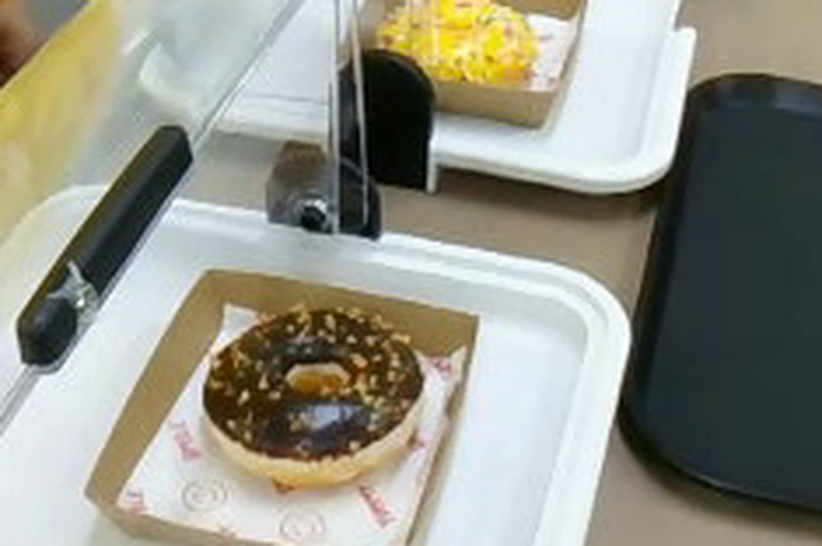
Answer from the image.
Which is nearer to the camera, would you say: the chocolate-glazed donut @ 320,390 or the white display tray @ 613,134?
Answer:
the chocolate-glazed donut
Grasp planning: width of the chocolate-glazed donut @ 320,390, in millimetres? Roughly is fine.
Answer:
around 90 millimeters
